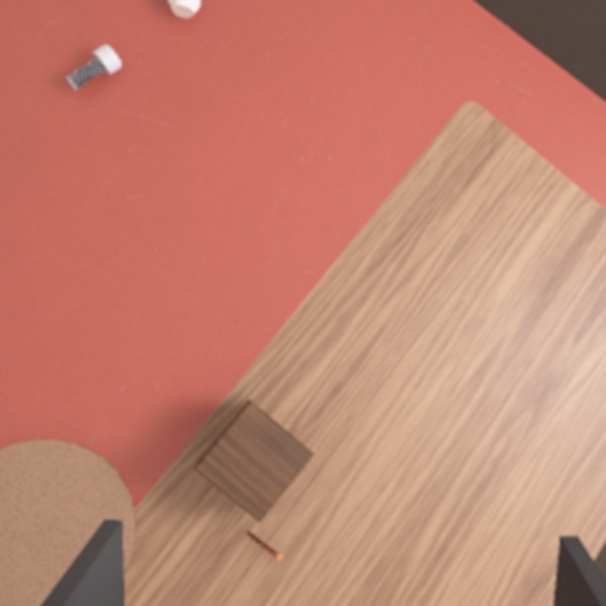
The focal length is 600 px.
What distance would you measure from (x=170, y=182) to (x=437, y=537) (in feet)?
0.91

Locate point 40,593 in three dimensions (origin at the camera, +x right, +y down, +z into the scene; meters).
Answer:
(-0.140, 0.156, 0.339)

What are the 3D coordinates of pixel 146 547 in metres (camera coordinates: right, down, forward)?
(-0.088, 0.138, 0.351)

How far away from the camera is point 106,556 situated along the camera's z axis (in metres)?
0.12

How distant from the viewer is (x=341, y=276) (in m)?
0.39

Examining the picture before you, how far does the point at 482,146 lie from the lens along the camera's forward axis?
1.345ft

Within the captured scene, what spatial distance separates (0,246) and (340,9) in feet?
0.89

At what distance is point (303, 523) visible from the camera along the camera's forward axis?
362mm

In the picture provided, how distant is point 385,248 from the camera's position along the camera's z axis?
0.39 m

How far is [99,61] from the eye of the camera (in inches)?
14.80

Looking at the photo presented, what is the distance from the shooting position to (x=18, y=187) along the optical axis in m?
0.37

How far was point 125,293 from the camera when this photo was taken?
1.213ft

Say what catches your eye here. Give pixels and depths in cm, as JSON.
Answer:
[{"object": "bolt", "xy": [264, 546], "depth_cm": 35.5}, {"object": "cube", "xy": [253, 461], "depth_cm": 32.0}, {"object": "coaster", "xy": [23, 527], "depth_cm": 34.2}]
